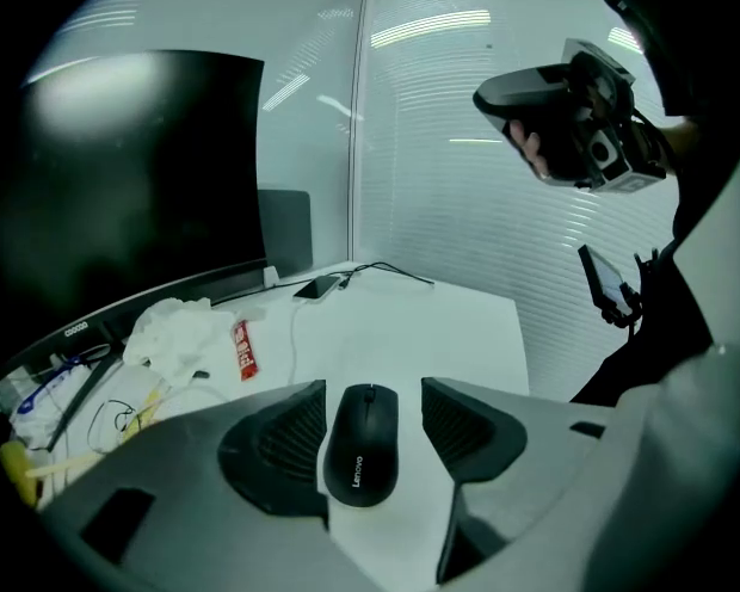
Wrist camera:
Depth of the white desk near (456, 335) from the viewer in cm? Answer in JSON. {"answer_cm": 29.5}
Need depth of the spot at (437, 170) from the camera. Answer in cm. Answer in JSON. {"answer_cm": 46.3}
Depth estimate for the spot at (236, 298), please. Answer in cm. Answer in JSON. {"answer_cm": 37.5}
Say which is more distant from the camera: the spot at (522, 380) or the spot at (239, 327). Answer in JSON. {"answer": "spot at (239, 327)"}
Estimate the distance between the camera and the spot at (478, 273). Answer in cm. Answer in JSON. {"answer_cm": 49.6}
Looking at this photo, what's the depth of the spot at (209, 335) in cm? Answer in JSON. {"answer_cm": 21.5}
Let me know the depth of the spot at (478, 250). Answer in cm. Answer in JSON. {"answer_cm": 47.6}
